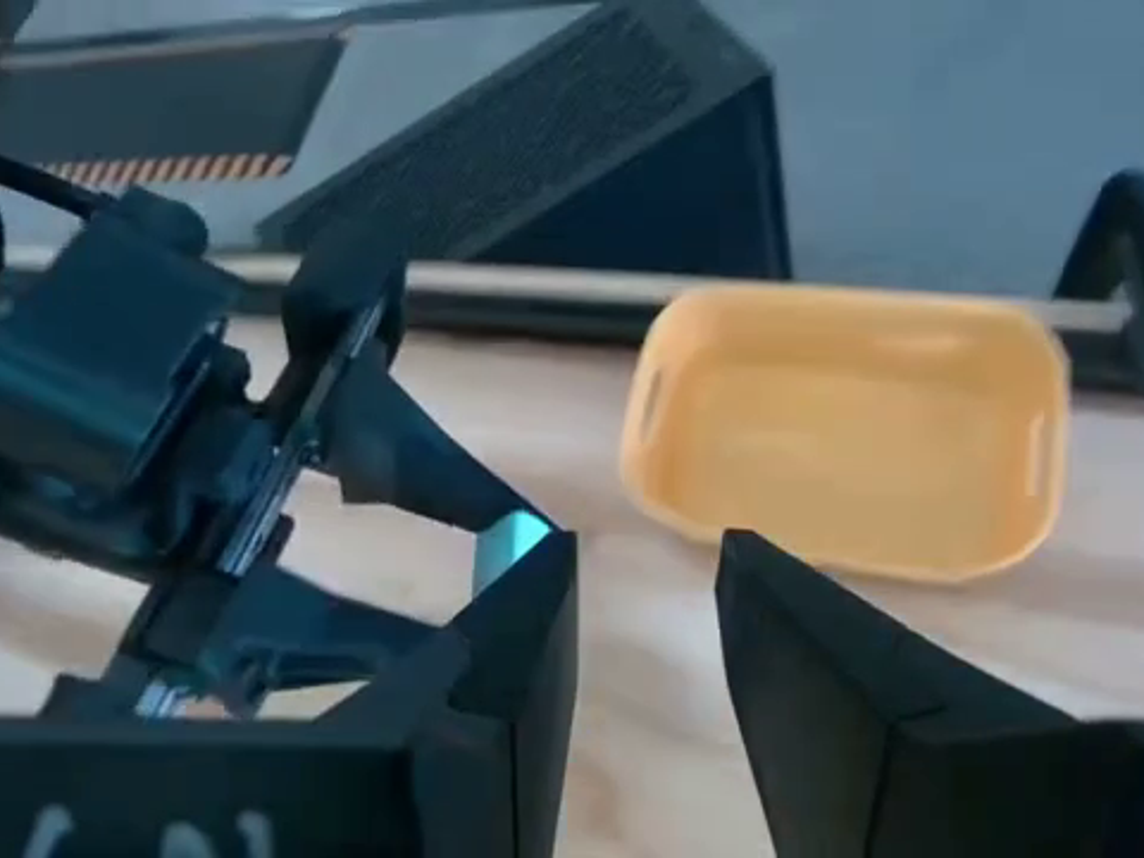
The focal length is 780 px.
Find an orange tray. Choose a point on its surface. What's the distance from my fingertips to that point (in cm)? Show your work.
Where the fingertips would meet: at (654, 566), depth ≈ 10.9 cm
Orange tray: at (849, 413), depth ≈ 34.7 cm
Forward = object depth - fingertip depth = 34.7 - 10.9 = 23.8 cm
Right of the fingertips ≈ 11.1 cm
Down from the fingertips ≈ -2.8 cm
Distance = √(forward² + right² + down²) = √(23.8² + 11.1² + (-2.8)²) = 26.4 cm
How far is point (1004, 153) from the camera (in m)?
1.39
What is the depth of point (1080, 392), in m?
0.33
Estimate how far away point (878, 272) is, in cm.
136.1
